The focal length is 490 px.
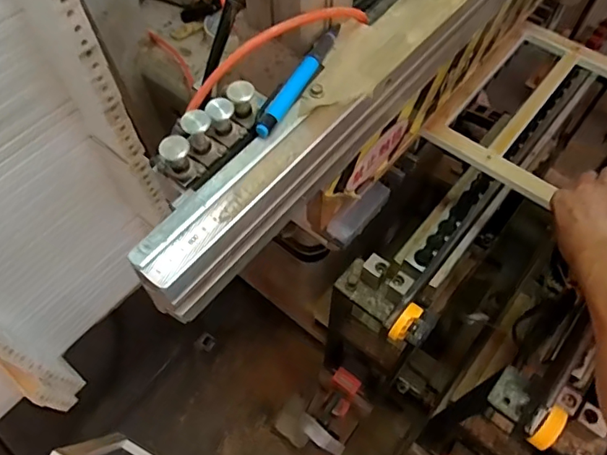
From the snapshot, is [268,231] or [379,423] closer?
[268,231]

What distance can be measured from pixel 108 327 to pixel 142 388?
0.948ft

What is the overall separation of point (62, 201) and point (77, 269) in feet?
0.455

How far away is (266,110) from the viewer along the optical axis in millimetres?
342

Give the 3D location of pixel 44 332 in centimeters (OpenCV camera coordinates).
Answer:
(-40.2, 16.4, 75.2)

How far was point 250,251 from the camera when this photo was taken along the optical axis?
1.213 feet

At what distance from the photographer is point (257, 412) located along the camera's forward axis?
1491 millimetres

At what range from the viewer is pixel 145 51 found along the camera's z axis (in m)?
0.916

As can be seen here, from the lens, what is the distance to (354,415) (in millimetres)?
1106

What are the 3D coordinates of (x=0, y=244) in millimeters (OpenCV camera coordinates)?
(-378, 21, 603)

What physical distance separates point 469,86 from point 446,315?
1007 millimetres

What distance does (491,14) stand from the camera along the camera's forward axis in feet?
1.749

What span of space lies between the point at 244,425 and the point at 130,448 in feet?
2.142

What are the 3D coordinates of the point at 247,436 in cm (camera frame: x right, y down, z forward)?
(-16.9, 62.8, 146.1)

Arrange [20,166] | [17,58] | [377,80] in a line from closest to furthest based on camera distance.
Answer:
[377,80] → [17,58] → [20,166]

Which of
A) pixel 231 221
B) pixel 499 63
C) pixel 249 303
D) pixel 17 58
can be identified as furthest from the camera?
pixel 249 303

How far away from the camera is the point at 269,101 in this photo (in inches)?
13.55

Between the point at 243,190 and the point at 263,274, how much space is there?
1.138 meters

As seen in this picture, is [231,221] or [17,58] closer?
[231,221]

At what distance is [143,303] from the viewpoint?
1.605 metres

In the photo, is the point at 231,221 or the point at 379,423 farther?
the point at 379,423

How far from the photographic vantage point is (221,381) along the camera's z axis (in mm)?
1496

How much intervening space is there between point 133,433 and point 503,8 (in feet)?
4.491
